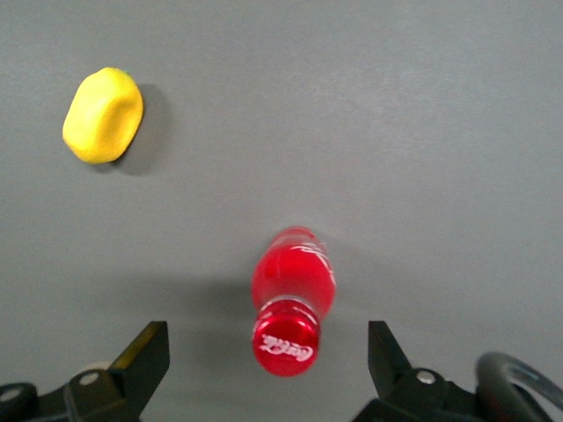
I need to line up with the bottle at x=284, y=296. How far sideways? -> Right 10 mm.
